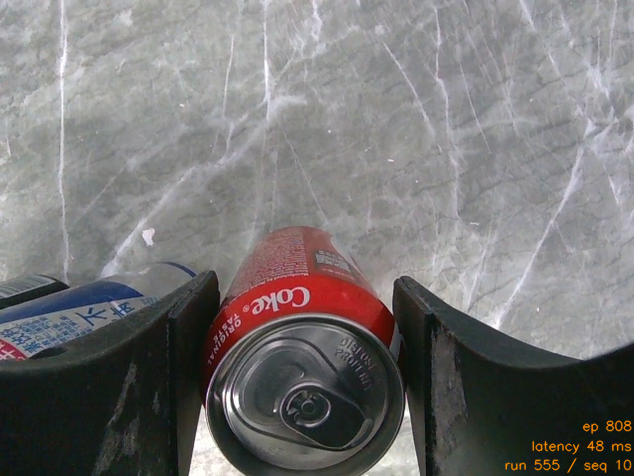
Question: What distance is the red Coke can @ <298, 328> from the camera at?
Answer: 10 centimetres

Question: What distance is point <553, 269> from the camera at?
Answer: 22 centimetres

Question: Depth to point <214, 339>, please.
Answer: 11 centimetres

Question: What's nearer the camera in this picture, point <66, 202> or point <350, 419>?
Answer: point <350, 419>

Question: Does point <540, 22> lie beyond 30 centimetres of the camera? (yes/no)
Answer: no

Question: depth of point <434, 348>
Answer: 10 centimetres

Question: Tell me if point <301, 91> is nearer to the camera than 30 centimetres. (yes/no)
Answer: yes

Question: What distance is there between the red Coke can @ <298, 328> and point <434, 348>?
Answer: 3 centimetres

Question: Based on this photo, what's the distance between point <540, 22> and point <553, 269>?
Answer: 13 centimetres

